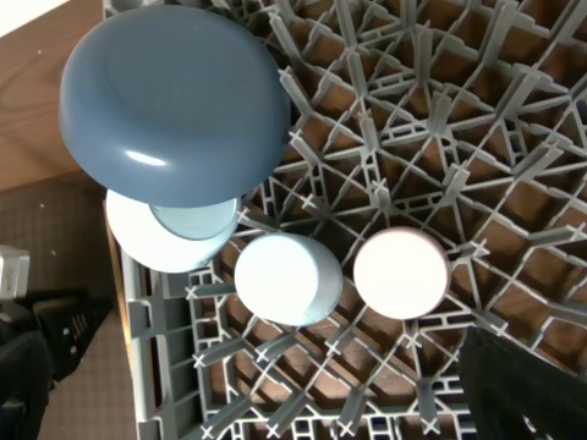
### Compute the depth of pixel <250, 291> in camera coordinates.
Around 26.4 centimeters

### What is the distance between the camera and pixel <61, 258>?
Around 45.9 centimeters

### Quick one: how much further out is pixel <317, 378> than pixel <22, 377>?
Around 28.8 centimeters

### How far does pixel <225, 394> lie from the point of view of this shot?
Around 37.6 centimeters

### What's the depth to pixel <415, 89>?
Around 36.0 centimeters

